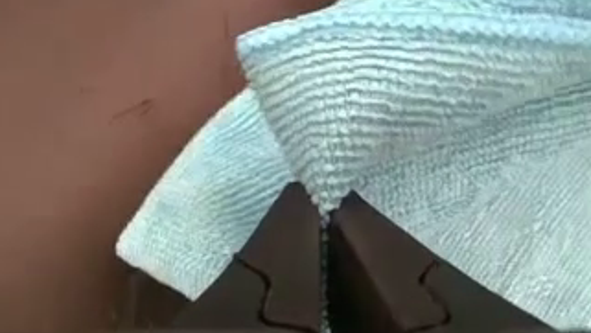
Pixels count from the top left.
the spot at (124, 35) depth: 17.4 cm
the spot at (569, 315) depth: 19.2 cm
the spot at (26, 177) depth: 16.3 cm
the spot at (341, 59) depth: 11.5 cm
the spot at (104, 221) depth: 16.8 cm
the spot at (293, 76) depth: 11.4 cm
